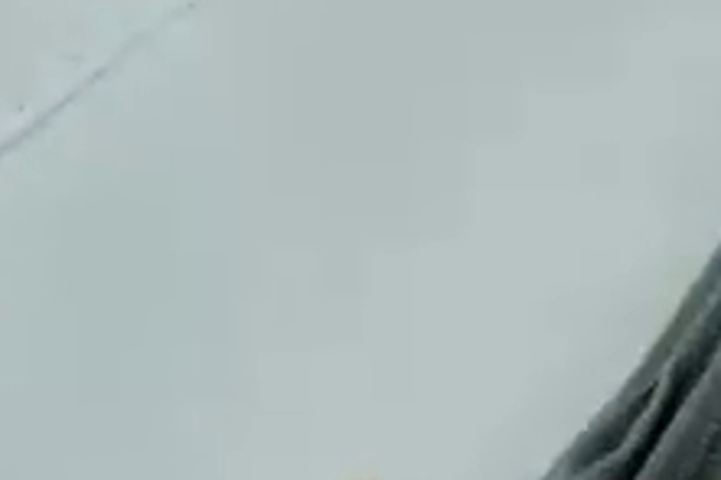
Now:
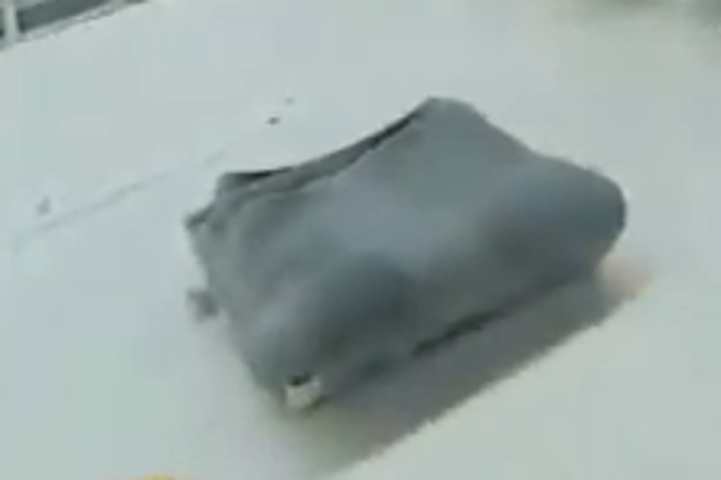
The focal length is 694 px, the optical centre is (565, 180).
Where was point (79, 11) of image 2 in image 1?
out of view
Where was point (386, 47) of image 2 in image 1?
out of view
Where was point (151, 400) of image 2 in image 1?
out of view
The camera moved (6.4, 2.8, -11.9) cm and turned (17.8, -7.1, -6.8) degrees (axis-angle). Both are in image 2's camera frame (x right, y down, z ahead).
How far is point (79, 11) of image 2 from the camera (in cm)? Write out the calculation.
In image 1: out of view, so can't triangulate
Depth: about 207.9 cm
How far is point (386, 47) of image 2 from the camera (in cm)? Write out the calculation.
In image 1: out of view, so can't triangulate
Depth: about 67.1 cm
